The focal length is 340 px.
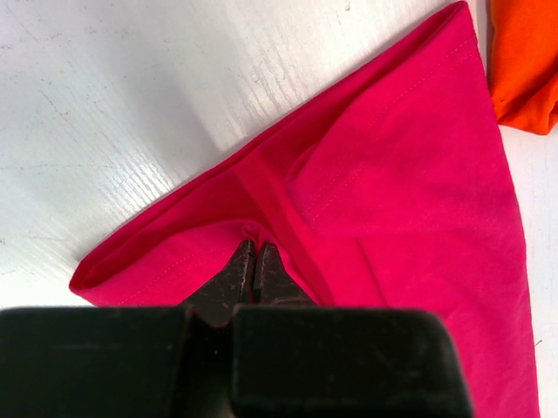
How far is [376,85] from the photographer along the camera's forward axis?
0.153 meters

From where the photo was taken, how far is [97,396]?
0.029 m

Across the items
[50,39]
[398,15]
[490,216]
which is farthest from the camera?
[490,216]

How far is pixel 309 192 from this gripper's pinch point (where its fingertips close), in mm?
40

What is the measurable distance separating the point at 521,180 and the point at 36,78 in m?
0.259

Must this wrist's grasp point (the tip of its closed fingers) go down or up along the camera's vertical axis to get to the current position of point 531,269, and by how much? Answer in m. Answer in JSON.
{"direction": "down", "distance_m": 0.028}

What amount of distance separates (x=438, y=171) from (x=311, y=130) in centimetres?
7.5

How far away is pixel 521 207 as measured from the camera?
22.3 centimetres

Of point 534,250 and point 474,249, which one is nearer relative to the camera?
point 474,249

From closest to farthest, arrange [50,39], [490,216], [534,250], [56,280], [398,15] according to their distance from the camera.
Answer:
[50,39], [398,15], [56,280], [490,216], [534,250]

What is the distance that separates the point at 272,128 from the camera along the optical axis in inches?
6.19

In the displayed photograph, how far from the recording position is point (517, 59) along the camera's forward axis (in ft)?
0.490

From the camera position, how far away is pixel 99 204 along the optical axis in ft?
0.517

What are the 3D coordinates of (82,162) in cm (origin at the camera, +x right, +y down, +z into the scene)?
(-8.2, -2.2, 14.6)

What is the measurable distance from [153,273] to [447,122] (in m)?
0.169

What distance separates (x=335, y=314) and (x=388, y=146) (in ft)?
0.501

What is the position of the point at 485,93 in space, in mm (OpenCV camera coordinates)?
(104, -58, 165)

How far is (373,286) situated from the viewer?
225mm

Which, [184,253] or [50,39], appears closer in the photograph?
[50,39]

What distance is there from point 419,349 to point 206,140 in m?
0.137

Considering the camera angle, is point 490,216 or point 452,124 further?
point 490,216

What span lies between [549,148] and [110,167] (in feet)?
0.799

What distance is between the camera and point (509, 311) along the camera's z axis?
10.75 inches

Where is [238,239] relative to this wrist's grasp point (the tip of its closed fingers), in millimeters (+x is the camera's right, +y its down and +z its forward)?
(-12, -2, 30)

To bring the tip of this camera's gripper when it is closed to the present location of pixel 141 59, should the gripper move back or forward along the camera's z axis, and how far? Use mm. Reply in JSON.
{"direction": "back", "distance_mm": 18}

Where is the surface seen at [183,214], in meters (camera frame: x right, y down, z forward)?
(-0.043, 0.001, 0.167)

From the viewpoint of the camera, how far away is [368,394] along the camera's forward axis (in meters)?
0.029
